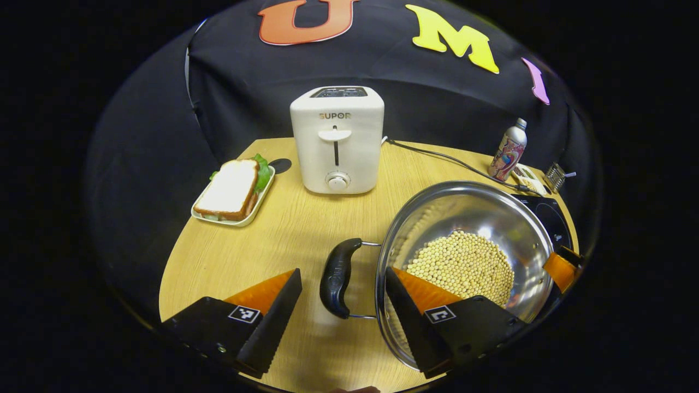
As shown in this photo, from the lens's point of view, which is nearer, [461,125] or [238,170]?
[238,170]

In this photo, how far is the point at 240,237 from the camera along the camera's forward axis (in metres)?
0.207

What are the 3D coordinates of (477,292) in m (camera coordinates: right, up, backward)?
(0.156, -0.128, -0.140)

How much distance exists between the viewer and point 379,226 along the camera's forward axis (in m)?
0.234

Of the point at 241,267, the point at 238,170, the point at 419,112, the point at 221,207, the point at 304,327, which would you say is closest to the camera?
the point at 304,327

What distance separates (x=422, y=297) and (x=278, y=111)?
1.842 feet

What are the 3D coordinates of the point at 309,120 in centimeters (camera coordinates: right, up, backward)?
(-4.4, 10.2, -17.5)

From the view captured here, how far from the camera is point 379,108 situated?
0.569 feet

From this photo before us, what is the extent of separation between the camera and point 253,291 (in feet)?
0.307

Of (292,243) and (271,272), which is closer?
(271,272)

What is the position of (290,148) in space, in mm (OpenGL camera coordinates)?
(-137, 138, -380)

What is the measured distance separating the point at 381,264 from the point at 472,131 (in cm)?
60.8

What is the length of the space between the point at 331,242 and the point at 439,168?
29.0cm

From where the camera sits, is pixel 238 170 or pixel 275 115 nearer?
pixel 238 170

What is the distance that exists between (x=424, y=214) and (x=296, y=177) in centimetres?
22.4

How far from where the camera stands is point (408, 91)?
397 mm

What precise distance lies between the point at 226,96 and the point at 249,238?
1.662ft

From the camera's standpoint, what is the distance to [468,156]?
0.388 metres

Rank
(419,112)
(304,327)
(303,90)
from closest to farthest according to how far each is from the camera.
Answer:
(304,327), (303,90), (419,112)

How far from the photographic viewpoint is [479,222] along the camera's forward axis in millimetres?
196

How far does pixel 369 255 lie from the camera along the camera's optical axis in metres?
0.200

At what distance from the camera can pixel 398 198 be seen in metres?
0.273

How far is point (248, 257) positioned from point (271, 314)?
0.467ft
